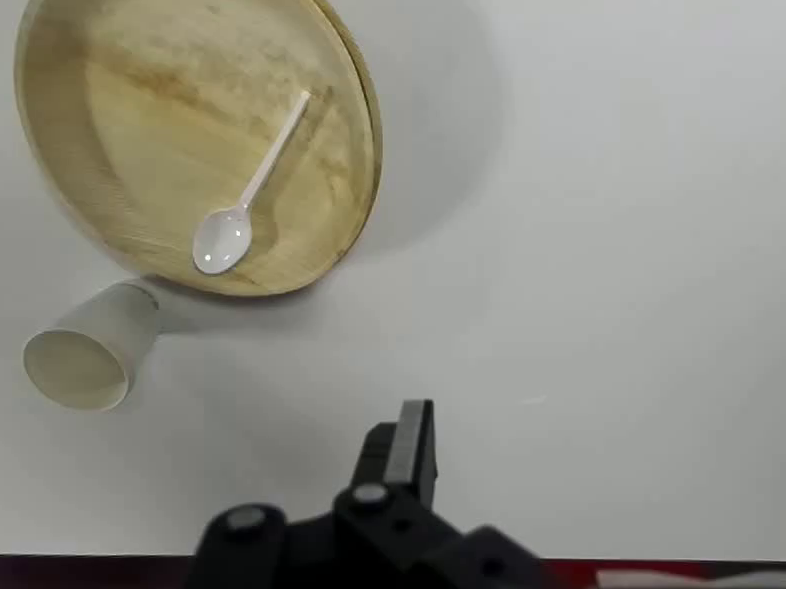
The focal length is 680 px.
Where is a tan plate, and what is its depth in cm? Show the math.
Pixel: (165, 65)
Opposite edges: (28, 139), (379, 139)
Apparent span = 379 - 28 = 351 px
True span ≈ 25.0 cm
Depth = focal length × true span / apparent span = 680 × 25.0 / 351 = 48.4 cm
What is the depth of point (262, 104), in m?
0.48
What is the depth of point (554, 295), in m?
0.59
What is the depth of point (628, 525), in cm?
73.0
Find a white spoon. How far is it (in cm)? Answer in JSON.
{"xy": [223, 238], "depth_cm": 52.3}
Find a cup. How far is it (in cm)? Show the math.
Pixel: (116, 340)
Opposite edges: (72, 310), (128, 391)
Apparent span = √((128 - 72)² + (391 - 310)²) = 98 px
True span ≈ 7.7 cm
Depth = focal length × true span / apparent span = 680 × 7.7 / 98 = 53.4 cm
